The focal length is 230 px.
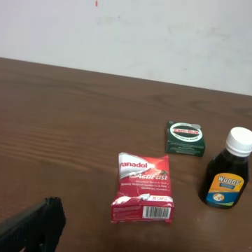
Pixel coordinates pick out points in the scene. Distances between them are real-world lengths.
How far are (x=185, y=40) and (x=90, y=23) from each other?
229mm

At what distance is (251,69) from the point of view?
52.7 centimetres

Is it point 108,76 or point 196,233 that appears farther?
point 108,76

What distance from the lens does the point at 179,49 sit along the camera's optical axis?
54.4 cm

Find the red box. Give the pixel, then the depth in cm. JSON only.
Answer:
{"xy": [144, 188], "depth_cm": 25.9}

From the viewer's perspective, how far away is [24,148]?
373mm

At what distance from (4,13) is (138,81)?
35.6 cm

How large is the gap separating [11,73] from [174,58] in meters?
0.396

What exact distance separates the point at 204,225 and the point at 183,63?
414 millimetres

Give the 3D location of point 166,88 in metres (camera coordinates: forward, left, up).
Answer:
(0.576, -0.104, 0.096)

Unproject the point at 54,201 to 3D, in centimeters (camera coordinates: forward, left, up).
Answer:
(9.6, 2.8, -3.0)

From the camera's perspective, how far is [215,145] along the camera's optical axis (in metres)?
0.388

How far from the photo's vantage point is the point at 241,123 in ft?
1.483

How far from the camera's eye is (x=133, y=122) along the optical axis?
441 mm

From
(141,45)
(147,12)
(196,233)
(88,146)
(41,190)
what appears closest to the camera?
(196,233)

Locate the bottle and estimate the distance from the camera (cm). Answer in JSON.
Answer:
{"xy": [227, 178], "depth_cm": 24.6}

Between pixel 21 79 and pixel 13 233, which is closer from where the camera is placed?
pixel 13 233

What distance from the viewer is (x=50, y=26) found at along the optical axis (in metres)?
0.594

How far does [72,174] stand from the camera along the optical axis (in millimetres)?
330

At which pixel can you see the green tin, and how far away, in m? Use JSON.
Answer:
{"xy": [185, 137], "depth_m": 0.361}
